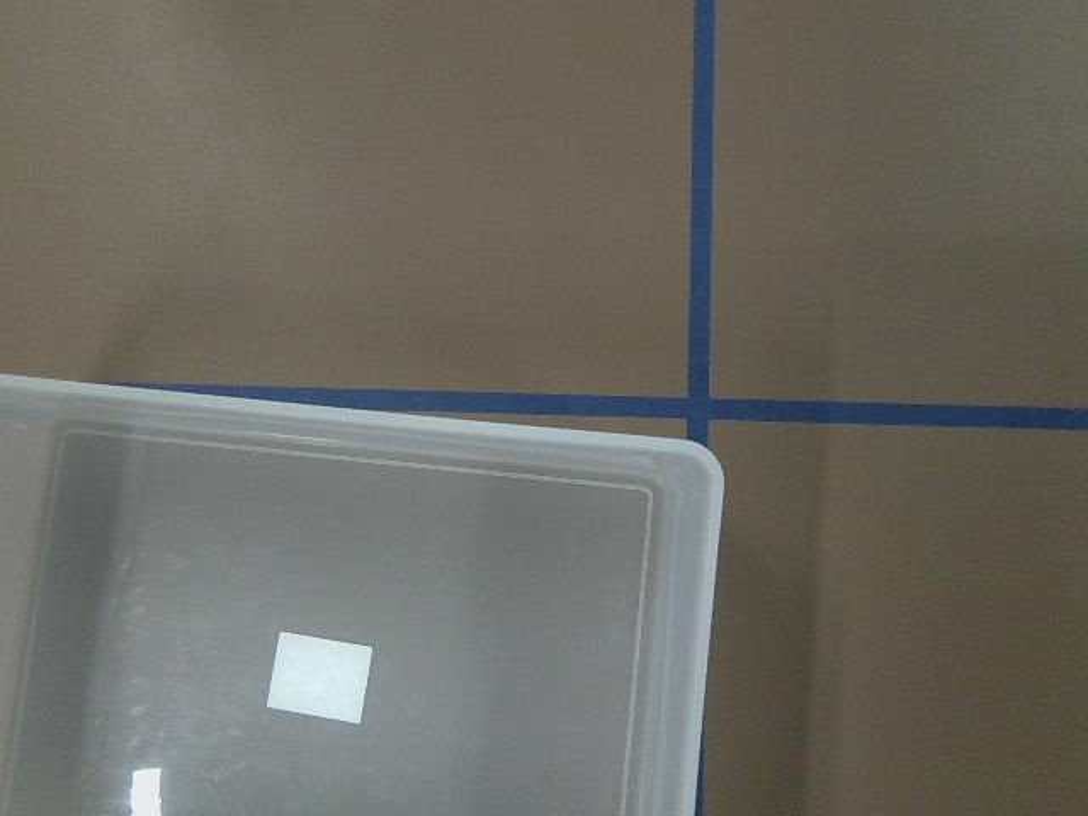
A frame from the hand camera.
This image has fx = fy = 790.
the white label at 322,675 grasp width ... 44 millimeters.
